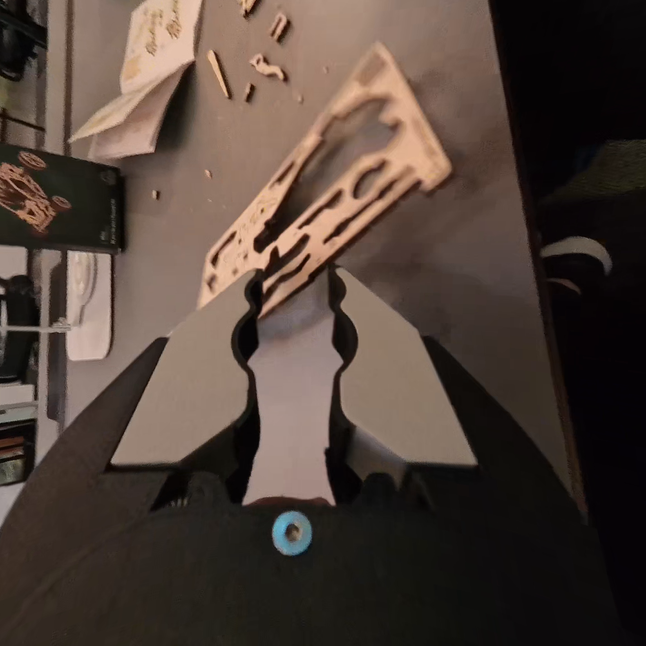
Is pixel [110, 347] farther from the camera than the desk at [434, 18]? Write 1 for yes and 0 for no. 1
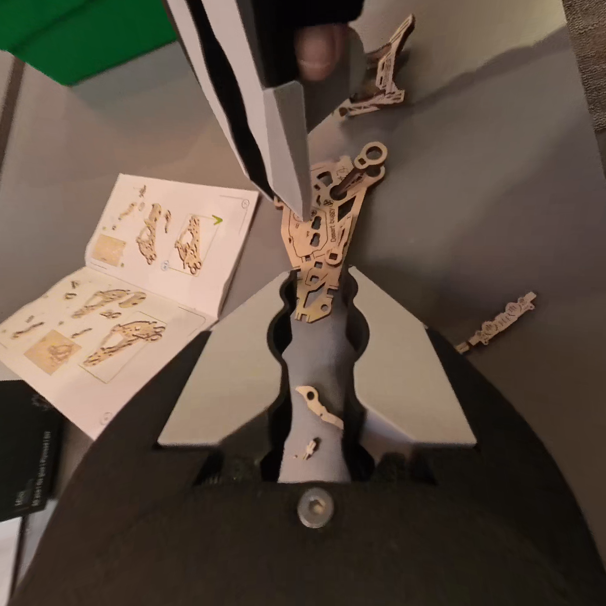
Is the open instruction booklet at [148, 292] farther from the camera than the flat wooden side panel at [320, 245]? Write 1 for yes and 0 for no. 1
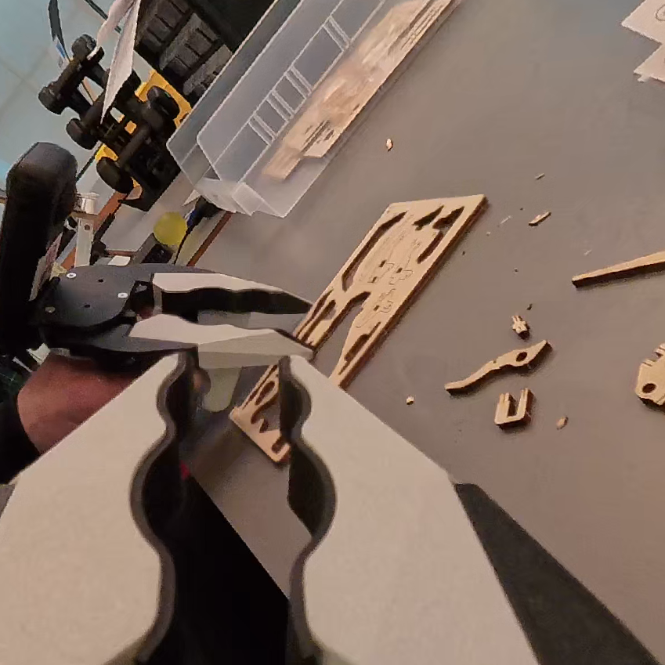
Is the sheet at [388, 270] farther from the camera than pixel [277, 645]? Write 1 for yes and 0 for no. 1
